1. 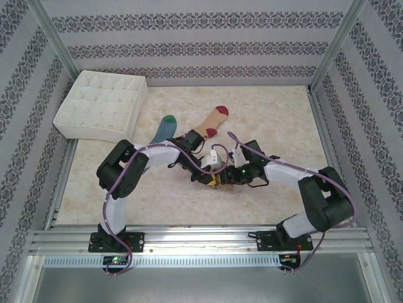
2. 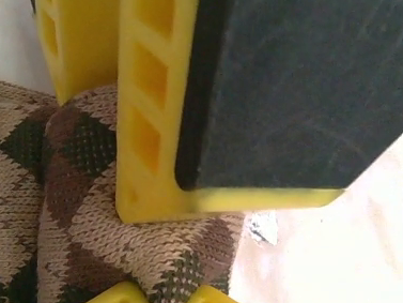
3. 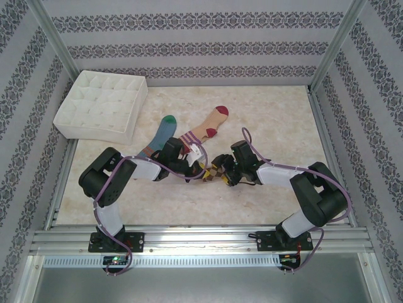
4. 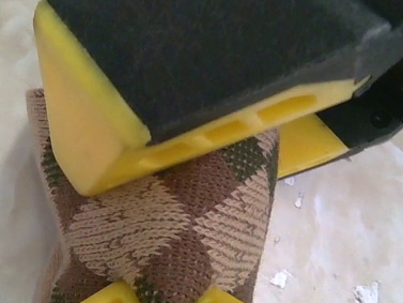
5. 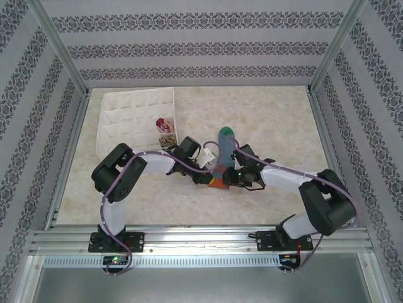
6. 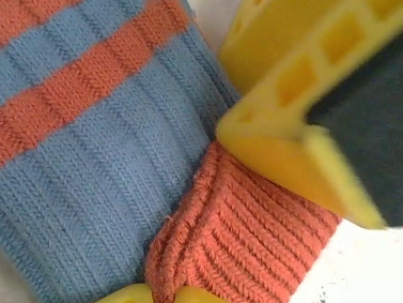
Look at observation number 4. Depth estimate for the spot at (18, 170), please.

13.5 centimeters.

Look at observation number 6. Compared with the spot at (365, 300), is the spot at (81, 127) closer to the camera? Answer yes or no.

Yes.

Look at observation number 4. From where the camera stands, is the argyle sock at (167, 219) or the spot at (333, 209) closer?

The argyle sock at (167, 219).

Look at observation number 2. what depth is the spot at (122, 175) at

7.8 centimeters.

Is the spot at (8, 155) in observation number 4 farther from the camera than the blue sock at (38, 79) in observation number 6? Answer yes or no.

Yes.

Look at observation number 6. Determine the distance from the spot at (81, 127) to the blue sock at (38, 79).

1.3 centimeters.

